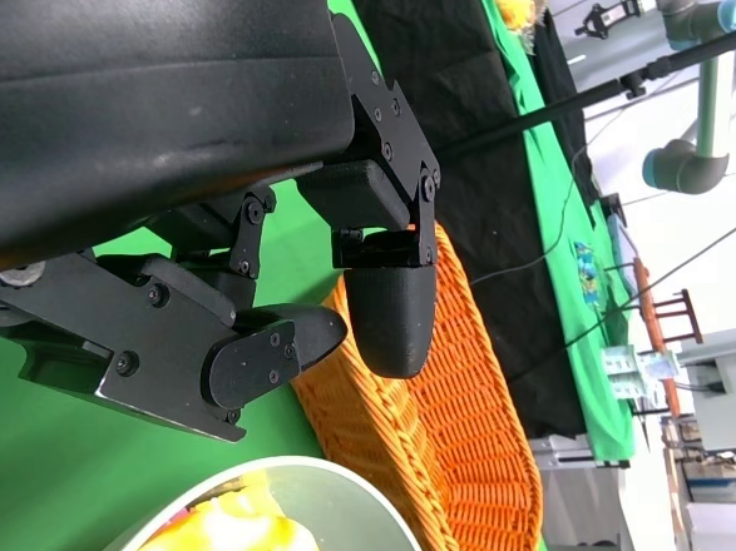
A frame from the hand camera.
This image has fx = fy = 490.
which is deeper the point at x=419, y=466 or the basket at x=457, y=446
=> basket at x=457, y=446
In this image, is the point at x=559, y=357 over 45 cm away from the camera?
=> Yes
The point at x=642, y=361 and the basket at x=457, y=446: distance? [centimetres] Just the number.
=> 61.9
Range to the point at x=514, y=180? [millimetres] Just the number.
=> 829
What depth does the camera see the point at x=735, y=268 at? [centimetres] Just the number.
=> 167.2
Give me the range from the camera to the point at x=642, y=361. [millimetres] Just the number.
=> 901
